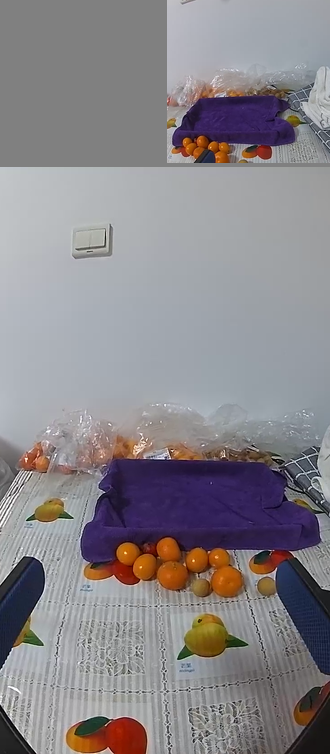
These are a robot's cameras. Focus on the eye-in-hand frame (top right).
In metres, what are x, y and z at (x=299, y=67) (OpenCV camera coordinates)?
(0.203, -0.060, 0.560)

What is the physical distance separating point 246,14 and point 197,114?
462mm

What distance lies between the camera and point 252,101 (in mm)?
571

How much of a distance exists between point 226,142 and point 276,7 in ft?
1.828

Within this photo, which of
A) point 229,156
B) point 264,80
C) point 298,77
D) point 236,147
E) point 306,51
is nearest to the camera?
point 229,156

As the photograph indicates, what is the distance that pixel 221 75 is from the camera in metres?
0.660

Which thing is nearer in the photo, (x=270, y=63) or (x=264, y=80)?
(x=264, y=80)

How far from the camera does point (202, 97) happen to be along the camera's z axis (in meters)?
0.644

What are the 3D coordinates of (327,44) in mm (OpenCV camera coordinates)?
(354, -185, 592)

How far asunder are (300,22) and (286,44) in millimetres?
120

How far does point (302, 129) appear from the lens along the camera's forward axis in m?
0.418

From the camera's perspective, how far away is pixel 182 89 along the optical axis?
642 millimetres

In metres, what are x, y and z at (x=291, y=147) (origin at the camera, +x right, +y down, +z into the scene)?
(0.117, 0.179, 0.358)

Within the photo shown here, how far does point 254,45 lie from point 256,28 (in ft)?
0.257

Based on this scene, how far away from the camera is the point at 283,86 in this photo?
2.028 ft

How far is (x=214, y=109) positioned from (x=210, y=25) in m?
0.376

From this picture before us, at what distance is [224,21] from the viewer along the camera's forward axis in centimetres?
61.8

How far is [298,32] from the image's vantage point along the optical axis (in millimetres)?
595

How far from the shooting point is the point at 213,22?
2.046 ft

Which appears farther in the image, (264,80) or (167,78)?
(167,78)

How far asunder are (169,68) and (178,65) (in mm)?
67

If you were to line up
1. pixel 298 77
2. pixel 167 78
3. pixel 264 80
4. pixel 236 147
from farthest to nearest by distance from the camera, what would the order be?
1. pixel 167 78
2. pixel 264 80
3. pixel 298 77
4. pixel 236 147

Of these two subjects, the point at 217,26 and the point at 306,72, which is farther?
the point at 217,26
